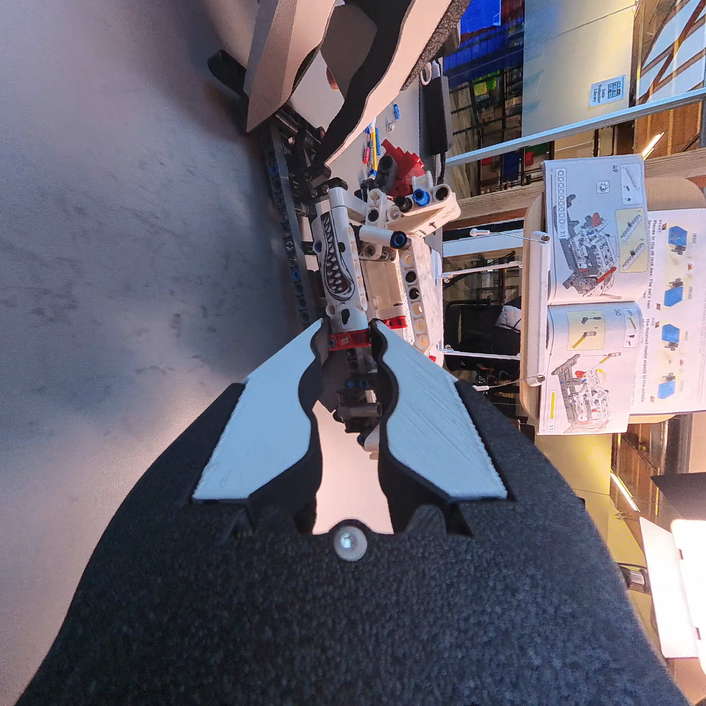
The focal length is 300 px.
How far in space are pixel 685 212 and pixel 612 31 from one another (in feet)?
14.546

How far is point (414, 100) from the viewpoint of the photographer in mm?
418

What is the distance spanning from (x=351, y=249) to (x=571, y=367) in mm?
428

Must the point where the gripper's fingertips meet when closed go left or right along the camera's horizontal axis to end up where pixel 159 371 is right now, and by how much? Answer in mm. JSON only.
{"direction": "left", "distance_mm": 76}

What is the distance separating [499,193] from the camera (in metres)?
2.289

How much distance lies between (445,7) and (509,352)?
2.374 m

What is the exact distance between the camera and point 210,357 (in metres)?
0.137

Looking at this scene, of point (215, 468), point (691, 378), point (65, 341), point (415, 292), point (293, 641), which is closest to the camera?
point (293, 641)

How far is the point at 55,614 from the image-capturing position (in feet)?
0.296

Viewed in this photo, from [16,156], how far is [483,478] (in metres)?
0.148

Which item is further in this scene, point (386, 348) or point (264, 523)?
point (386, 348)

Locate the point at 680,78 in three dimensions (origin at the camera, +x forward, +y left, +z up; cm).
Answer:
(294.4, -325.4, 272.4)

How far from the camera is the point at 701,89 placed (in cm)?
262.5

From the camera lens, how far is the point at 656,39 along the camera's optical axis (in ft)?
10.131

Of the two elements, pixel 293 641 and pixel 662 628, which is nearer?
pixel 293 641

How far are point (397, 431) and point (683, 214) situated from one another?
577 millimetres

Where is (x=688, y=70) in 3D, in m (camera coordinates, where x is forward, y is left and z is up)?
(2.878, -3.256, 2.749)

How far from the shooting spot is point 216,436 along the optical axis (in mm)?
76

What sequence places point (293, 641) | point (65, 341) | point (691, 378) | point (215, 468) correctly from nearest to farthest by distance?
point (293, 641)
point (215, 468)
point (65, 341)
point (691, 378)

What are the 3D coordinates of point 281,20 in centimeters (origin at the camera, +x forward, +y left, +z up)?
(11.5, 2.8, 12.9)

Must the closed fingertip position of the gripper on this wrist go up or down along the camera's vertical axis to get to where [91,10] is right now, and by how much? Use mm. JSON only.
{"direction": "up", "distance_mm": 97}

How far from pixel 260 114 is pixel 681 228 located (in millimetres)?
556

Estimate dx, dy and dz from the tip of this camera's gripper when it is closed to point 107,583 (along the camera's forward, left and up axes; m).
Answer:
(-0.103, 0.041, -0.053)

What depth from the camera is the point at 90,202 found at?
97 mm

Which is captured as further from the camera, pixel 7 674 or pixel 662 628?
pixel 662 628

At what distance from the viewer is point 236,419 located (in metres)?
0.081

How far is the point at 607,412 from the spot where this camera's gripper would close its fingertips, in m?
0.473
